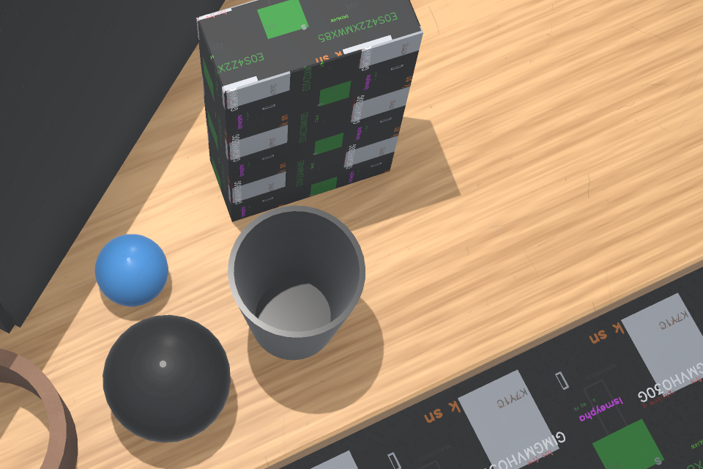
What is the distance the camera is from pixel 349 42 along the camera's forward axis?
0.647 m

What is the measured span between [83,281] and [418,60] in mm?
237

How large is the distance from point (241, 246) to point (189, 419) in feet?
0.304

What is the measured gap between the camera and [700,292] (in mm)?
1504

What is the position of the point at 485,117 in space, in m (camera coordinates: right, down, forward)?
(0.079, -0.069, 0.837)

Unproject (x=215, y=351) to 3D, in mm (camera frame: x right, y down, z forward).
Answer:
(-70, 60, 730)

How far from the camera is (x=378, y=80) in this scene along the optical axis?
687mm

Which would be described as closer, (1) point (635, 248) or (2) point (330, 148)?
(2) point (330, 148)

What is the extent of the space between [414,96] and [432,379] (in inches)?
6.75

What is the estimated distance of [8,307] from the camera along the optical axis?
742mm

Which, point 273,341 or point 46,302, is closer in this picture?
point 273,341

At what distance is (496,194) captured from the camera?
822 millimetres

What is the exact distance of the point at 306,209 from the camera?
28.14 inches

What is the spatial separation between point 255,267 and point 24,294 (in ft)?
0.411

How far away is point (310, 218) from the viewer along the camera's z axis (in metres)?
0.719

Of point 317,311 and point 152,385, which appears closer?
point 152,385

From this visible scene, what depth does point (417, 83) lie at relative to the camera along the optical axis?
841 millimetres

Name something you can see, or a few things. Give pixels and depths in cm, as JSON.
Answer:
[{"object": "ball", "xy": [131, 270], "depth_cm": 75.4}]
